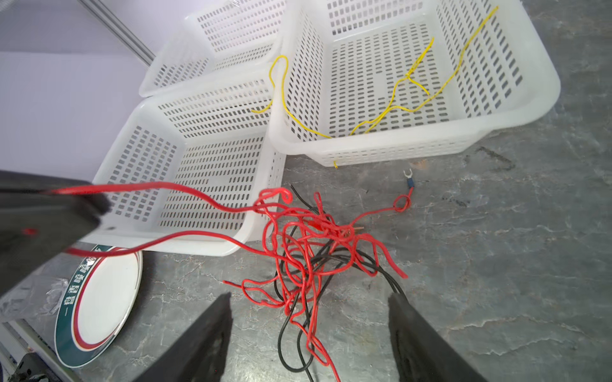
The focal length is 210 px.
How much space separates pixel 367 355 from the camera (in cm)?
22.7

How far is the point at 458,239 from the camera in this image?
241 mm

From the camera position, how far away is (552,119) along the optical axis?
255mm

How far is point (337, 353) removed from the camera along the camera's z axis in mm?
238

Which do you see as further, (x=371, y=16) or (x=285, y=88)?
(x=371, y=16)

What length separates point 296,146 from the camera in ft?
0.758

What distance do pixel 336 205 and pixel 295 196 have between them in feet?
0.223

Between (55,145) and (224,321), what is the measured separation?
2.582 ft

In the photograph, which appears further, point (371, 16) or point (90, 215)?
point (371, 16)

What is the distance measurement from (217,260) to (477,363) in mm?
336

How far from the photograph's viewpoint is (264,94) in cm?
35.5

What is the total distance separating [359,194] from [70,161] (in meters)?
0.768

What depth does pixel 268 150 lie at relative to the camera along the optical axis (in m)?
0.251

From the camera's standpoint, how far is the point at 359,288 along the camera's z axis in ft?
0.838

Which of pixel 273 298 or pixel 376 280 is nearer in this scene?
pixel 376 280

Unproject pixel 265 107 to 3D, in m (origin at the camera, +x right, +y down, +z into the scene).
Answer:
(-0.077, -0.125, 0.375)

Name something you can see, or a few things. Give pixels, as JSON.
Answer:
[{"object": "yellow cable", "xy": [390, 109]}]

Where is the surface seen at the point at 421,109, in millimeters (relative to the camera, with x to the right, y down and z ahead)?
(163, -102, 313)
